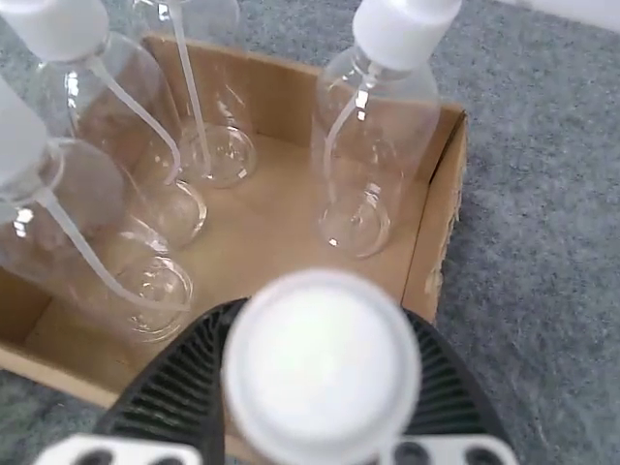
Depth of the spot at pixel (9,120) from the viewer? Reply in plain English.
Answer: Its depth is about 8.7 centimeters.
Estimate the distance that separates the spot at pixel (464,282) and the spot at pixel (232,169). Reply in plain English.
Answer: About 12.8 centimeters, straight-line.
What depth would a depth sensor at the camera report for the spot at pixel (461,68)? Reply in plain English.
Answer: Looks like 28.3 centimeters.
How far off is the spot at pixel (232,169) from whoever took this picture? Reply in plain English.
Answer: Roughly 22.5 centimeters.
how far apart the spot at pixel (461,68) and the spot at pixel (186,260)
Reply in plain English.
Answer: Roughly 20.9 centimeters in a straight line.
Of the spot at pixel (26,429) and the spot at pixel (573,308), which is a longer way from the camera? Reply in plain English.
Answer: The spot at pixel (573,308) is further away.
